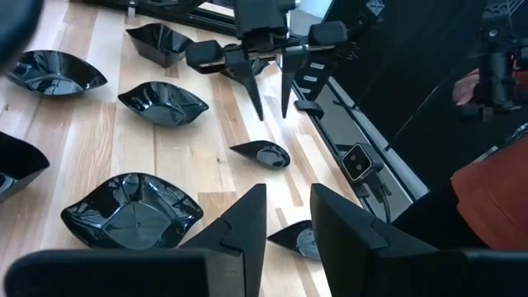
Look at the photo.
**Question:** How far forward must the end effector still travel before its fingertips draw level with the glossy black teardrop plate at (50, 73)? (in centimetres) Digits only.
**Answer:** 24.2

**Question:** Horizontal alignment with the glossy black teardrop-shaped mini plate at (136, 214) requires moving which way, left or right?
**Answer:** left

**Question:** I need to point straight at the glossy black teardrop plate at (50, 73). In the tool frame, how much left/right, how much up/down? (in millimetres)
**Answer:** left by 276; up by 35

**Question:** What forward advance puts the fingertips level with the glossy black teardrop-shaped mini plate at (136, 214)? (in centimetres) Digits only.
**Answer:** 10.9

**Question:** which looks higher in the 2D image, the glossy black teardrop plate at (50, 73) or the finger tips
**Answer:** the glossy black teardrop plate at (50, 73)

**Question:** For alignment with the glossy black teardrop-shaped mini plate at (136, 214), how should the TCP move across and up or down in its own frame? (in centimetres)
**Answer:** left by 12.7; down by 8.1

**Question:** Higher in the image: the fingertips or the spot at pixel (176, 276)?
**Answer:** the fingertips

